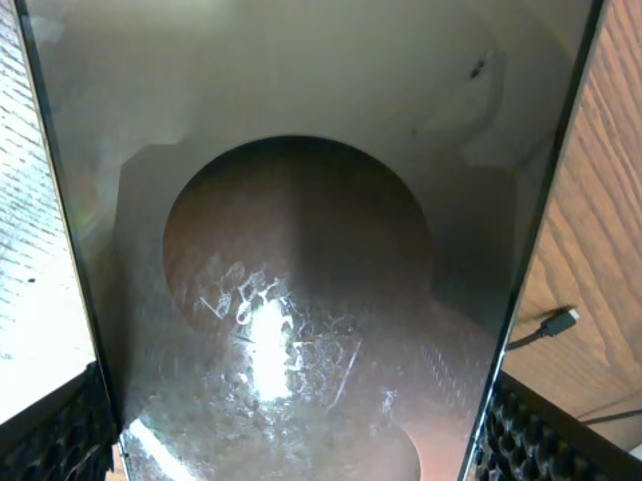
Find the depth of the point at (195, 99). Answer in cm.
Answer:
I'd estimate 6.3 cm.
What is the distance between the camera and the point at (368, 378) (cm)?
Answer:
Estimated at 8.6 cm.
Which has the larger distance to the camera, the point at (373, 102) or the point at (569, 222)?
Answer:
The point at (569, 222), it's more distant.
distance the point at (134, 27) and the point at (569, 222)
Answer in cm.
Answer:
Just about 27.5 cm.
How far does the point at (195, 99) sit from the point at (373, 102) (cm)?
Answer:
Best guess: 2.6 cm.
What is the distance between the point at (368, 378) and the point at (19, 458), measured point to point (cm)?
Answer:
~6.0 cm
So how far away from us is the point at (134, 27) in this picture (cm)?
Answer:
Looks like 5.9 cm.
